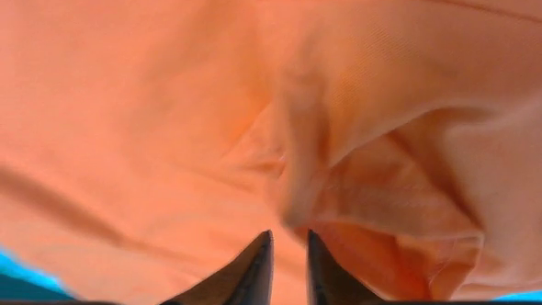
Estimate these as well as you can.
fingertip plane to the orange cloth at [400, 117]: 21 mm
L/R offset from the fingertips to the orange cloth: 40 mm to the right
